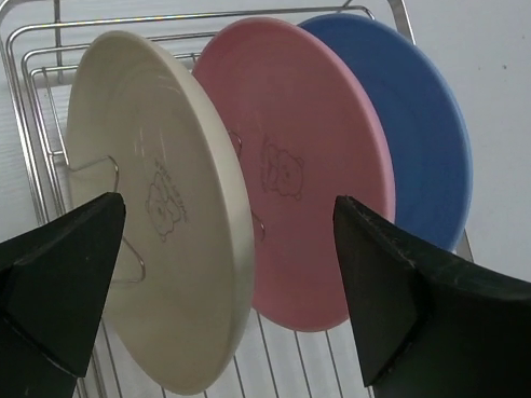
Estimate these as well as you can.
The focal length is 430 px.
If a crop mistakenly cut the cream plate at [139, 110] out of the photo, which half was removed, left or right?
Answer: Left
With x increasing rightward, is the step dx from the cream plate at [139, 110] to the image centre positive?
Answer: Yes
